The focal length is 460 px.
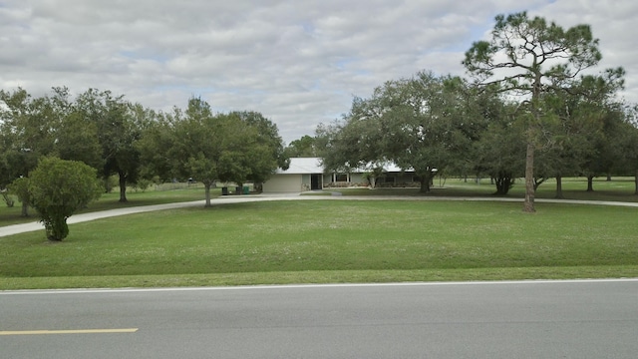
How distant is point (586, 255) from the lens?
523 inches

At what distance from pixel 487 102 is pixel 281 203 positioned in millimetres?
20832

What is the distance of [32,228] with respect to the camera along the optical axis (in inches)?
817

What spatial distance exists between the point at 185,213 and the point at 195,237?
11.1 meters

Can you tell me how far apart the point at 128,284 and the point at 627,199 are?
121 ft

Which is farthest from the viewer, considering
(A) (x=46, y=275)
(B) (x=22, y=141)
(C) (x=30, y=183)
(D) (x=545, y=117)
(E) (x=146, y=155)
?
(E) (x=146, y=155)

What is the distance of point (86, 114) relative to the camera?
1453 inches

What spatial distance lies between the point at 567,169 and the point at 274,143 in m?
37.4

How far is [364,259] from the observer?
13.0 metres

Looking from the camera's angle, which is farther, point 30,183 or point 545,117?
point 545,117

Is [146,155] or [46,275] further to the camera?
[146,155]

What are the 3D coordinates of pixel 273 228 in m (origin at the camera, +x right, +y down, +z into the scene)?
(-1.91, 2.08, 19.52)

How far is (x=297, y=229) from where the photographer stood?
1889 cm

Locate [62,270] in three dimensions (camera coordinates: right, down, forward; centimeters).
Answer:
(-701, 249, 1262)

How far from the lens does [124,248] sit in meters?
14.9

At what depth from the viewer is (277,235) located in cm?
1739

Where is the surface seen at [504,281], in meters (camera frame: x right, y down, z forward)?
(3.69, 2.03, 9.18)

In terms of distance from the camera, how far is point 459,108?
1422 inches

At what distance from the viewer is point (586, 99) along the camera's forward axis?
27.0 m

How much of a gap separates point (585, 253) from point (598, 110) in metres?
14.6

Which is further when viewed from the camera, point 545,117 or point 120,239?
point 545,117

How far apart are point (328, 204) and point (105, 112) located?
20.2m

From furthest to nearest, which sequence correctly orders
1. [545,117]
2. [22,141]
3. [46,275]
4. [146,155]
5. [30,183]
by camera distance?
[146,155], [22,141], [545,117], [30,183], [46,275]
